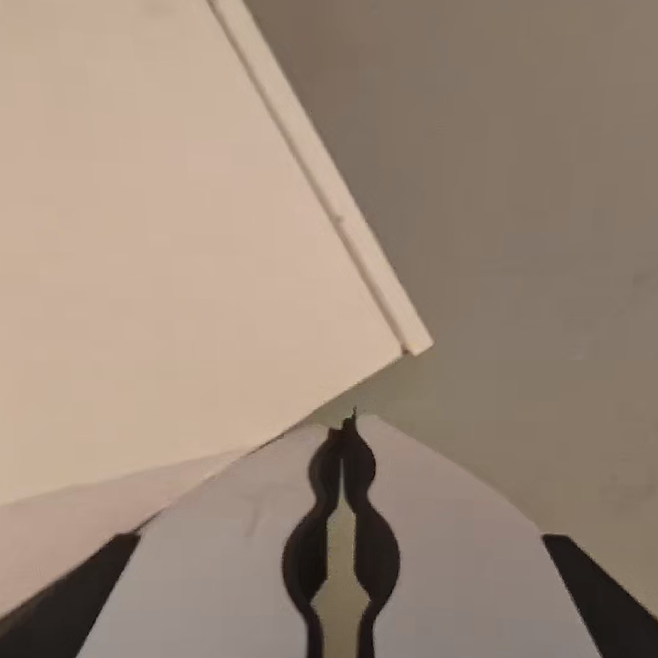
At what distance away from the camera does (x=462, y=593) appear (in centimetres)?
8.0

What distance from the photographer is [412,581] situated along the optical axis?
81 millimetres

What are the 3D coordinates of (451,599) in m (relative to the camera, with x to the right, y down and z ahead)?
(0.015, 0.034, 0.079)

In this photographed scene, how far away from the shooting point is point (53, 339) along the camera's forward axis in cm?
10.9

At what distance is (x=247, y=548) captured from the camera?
88mm

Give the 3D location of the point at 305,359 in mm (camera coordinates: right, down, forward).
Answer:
(-4, 7, 118)

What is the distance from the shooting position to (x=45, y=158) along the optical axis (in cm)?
11.2

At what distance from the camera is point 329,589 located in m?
0.175

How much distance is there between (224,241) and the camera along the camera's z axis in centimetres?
11.7

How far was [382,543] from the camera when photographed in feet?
0.299

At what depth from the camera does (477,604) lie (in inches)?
3.06
